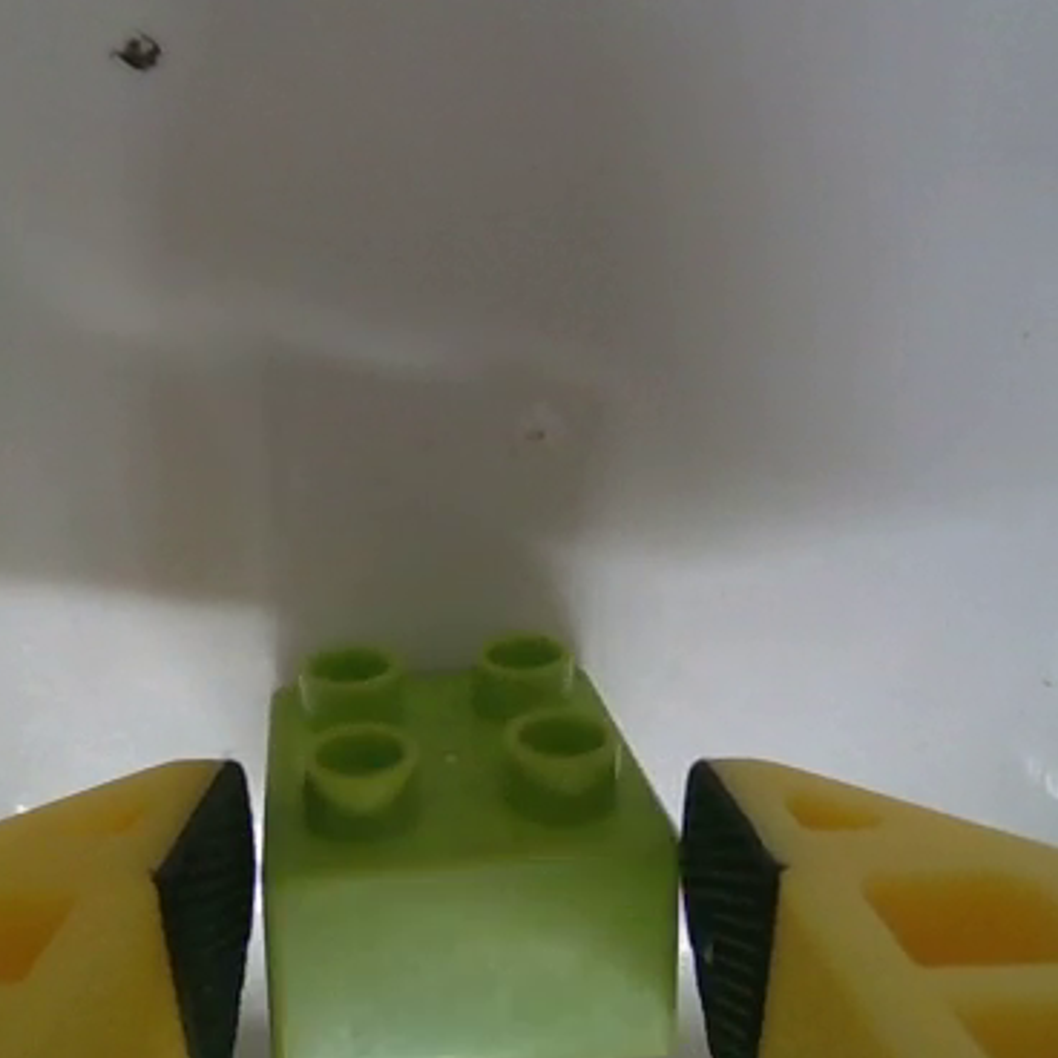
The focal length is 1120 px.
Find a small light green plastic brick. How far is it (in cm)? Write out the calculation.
Location: (472, 872)
Edges: (264, 874), (675, 848)
Apparent span = sqrt((675 - 264)^2 + (874 - 848)^2) = 412 px
Real span: about 3.0 cm
Distance from the camera = focal length * real span / apparent span = 1120 * 3.0 / 412 = 8.2 cm
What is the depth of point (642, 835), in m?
0.084
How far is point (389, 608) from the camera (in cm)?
11.1
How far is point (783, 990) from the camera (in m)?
0.068
